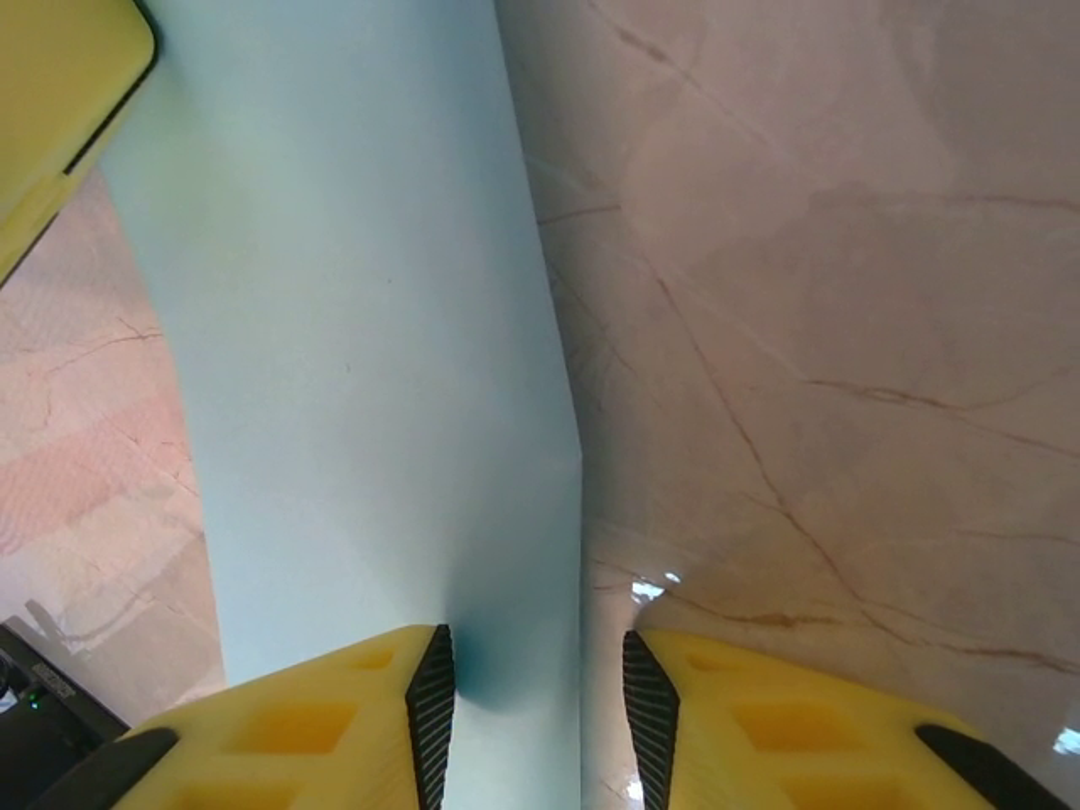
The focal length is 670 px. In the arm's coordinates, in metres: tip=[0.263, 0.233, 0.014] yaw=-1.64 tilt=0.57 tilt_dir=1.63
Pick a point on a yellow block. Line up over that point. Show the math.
Yellow block: pixel (76, 58)
Going straight down, the gripper lands at: (561, 633)
Offset right in the picture ~ -0.056 m
Offset up in the picture ~ 0.074 m
Picture right, in the arm's axes = (cos(yaw), sin(yaw)) = (cos(-1.64), sin(-1.64)) = (-0.069, -0.998)
Picture up, in the arm's axes = (-sin(yaw), cos(yaw)) = (0.998, -0.069)
Move = offset right * picture right + offset up * picture up = -0.056 * (-0.069, -0.998) + 0.074 * (0.998, -0.069) = (0.078, 0.051) m
New position = tip + move = (0.263, 0.233) + (0.078, 0.051) = (0.341, 0.284) m
Distance to move = sqrt(0.078**2 + 0.051**2) = 0.093 m
Lined up before moving (within 0.02 m)? 0.093 >= 0.02, so no
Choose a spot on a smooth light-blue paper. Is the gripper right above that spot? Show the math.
Smooth light-blue paper: pixel (316, 169)
Going straight down, the gripper lands at: (561, 633)
Offset right in the picture ~ -0.036 m
Offset up in the picture ~ 0.062 m
Picture right, in the arm's axes = (cos(yaw), sin(yaw)) = (cos(-1.64), sin(-1.64)) = (-0.069, -0.998)
Picture up, in the arm's axes = (-sin(yaw), cos(yaw)) = (0.998, -0.069)
Move = offset right * picture right + offset up * picture up = -0.036 * (-0.069, -0.998) + 0.062 * (0.998, -0.069) = (0.064, 0.032) m
New position = tip + move = (0.263, 0.233) + (0.064, 0.032) = (0.327, 0.265) m
Distance to move = sqrt(0.064**2 + 0.032**2) = 0.072 m
Lined up (within 0.02 m)? 0.072 >= 0.02, so no
